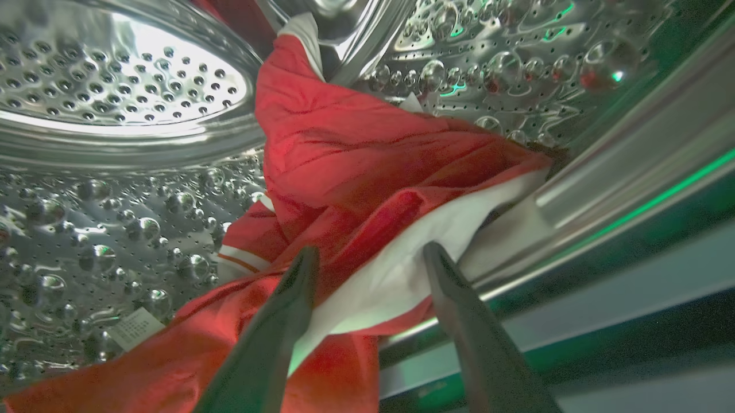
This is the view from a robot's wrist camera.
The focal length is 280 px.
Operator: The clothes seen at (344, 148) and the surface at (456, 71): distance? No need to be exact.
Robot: Somewhere around 12 centimetres.
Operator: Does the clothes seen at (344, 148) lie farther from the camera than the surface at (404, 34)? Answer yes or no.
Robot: no
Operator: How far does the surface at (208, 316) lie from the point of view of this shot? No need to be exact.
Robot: Maybe 16 centimetres.
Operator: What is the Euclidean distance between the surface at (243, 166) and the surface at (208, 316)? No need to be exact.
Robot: Roughly 19 centimetres.
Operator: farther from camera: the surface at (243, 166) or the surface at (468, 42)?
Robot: The surface at (243, 166).
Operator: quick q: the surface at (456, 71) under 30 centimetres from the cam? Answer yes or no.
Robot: yes
